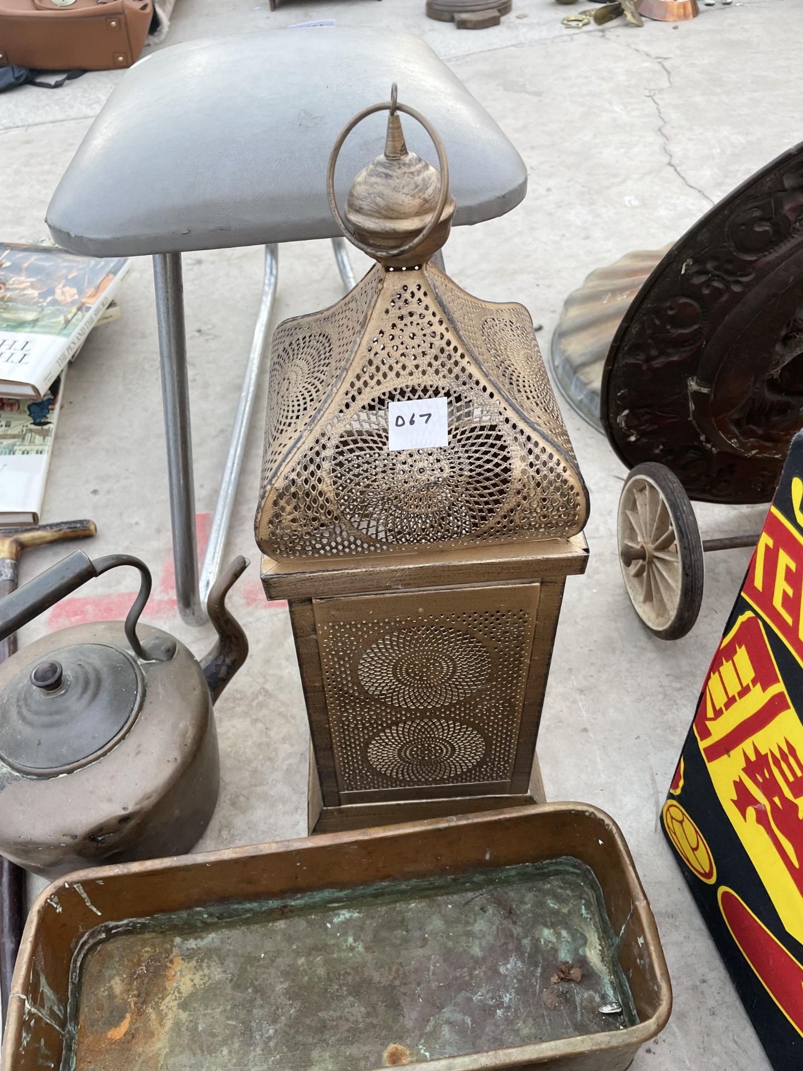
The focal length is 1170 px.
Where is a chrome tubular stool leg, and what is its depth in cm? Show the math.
Position in the image: (179, 429)
Endpoints: (166, 253), (188, 622)
Size in the image = √((188 - 166)² + (622 - 253)²) = 370 px
Actual size ≈ 32.7 cm
Depth = focal length · actual size / size in the image = 1170 · 32.7 / 370 = 103.4 cm
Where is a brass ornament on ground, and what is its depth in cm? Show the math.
Position in the image: (416, 515)
Endpoints: (395, 103), (427, 815)
Size in the image = √((427 - 395)² + (815 - 103)²) = 713 px
Actual size ≈ 43.4 cm
Depth = focal length · actual size / size in the image = 1170 · 43.4 / 713 = 71.2 cm
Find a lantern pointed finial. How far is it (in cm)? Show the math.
Position in the image: (396, 196)
Endpoints: (394, 82), (401, 265)
Size in the image = √((401 - 394)² + (265 - 82)²) = 183 px
Actual size ≈ 10.0 cm
Depth = focal length · actual size / size in the image = 1170 · 10.0 / 183 = 63.9 cm
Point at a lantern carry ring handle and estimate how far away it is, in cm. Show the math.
Position in the image: (442, 178)
Endpoints: (385, 257), (395, 83)
Size in the image = √((395 - 385)² + (257 - 83)²) = 174 px
Actual size ≈ 9.5 cm
Depth = focal length · actual size / size in the image = 1170 · 9.5 / 174 = 63.9 cm
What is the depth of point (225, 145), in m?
0.86
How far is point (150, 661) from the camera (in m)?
0.87
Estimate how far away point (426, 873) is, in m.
0.86
